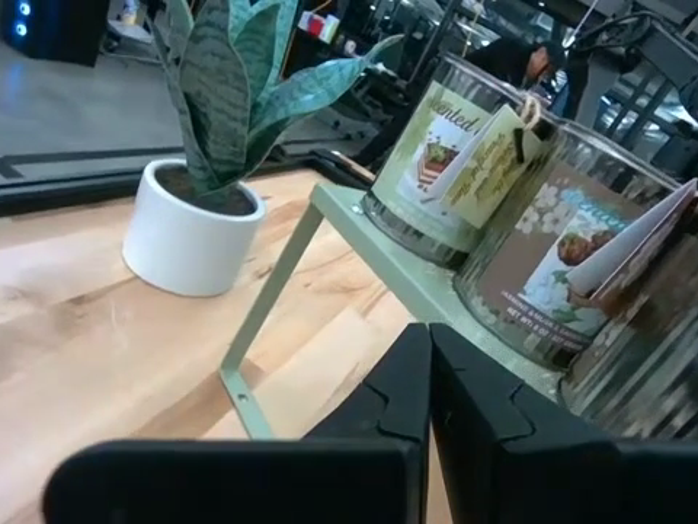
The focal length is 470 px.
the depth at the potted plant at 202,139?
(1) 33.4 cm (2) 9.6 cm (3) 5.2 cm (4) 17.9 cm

1

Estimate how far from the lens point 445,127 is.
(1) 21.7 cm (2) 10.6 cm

1

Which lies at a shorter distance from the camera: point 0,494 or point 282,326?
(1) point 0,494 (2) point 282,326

1

